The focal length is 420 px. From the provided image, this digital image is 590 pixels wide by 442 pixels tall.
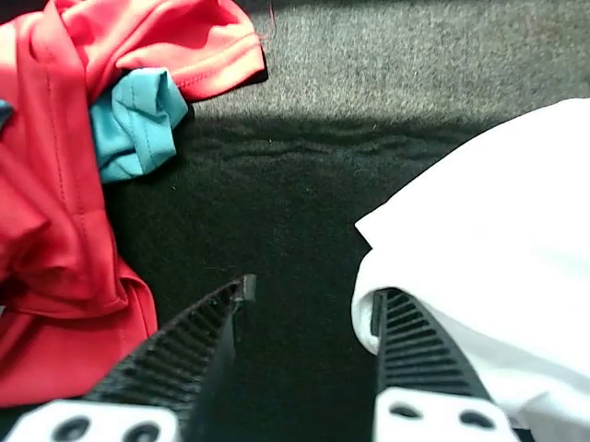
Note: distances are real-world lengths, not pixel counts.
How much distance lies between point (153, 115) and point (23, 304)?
10.5cm

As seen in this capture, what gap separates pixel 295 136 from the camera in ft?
0.67

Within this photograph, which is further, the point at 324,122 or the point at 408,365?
the point at 324,122

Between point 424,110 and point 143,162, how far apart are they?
13.7 centimetres

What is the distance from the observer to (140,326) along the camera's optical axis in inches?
8.18

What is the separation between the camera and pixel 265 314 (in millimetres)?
199

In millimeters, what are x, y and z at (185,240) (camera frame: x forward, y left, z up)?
(212, 50, -13)

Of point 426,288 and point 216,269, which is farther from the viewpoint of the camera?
point 216,269

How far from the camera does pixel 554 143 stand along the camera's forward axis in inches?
5.89

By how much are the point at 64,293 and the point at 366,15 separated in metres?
0.19

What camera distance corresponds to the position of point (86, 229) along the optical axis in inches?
7.29

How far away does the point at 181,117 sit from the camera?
21.7 cm

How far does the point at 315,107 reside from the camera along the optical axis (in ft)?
0.67

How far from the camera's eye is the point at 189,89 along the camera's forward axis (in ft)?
0.71

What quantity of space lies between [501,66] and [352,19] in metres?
0.07

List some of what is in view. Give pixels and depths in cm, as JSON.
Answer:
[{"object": "orange-coral shirt", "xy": [158, 41], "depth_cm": 20.8}, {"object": "red shirt", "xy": [41, 231], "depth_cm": 16.0}, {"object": "turquoise shirt", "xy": [139, 121], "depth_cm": 20.6}]

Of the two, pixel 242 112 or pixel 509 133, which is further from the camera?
pixel 242 112

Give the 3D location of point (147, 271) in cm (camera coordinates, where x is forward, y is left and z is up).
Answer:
(21.6, 7.1, -2.9)
